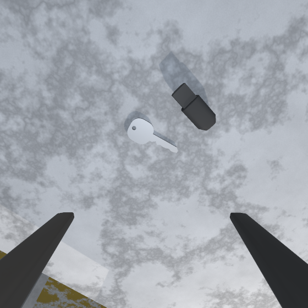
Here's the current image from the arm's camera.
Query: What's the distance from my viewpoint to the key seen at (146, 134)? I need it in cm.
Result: 17.4
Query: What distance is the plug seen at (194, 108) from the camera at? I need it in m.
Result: 0.154
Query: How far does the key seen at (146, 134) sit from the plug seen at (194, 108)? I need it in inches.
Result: 2.0
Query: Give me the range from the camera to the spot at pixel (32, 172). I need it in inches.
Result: 7.4
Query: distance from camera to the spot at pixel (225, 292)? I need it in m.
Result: 0.261
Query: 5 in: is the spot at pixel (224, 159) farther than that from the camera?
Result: Yes.
